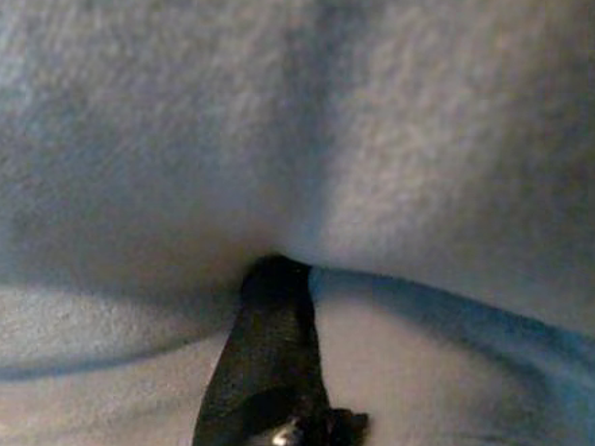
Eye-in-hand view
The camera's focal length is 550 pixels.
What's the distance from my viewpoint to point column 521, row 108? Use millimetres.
61 millimetres
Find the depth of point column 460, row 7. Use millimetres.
60 millimetres
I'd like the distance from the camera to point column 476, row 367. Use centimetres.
6.2 centimetres
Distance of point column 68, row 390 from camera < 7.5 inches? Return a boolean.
True
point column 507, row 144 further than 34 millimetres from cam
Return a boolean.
True
